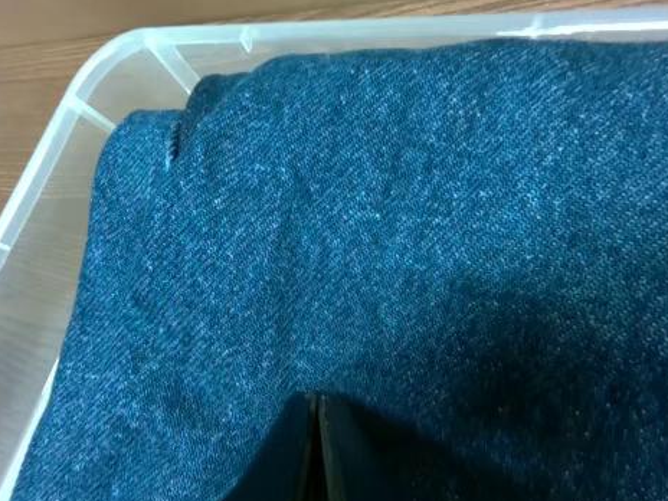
<question>the depth at the point at (79,411)? Roughly is fine.</question>
<answer>11 centimeters</answer>
<question>Answer this for the image: the point at (170,127) closer to the camera than the point at (72,467)? True or false?</question>
<answer>False</answer>
<question>Please determine how far apart the point at (72,467) and the point at (149,79) are. Roughly is fine.</question>
<answer>13 centimeters</answer>
<question>Camera-to-point at (9,238) range? Roughly is fine.</question>
<answer>15 centimeters</answer>
